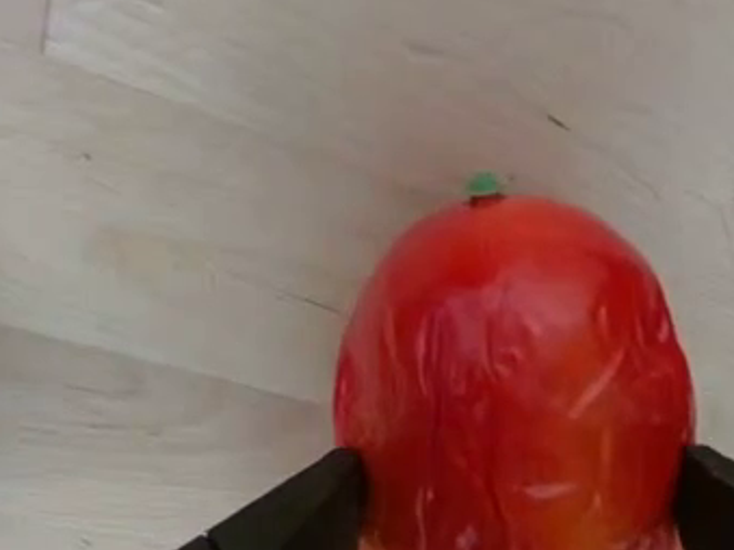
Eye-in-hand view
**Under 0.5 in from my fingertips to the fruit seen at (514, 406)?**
No

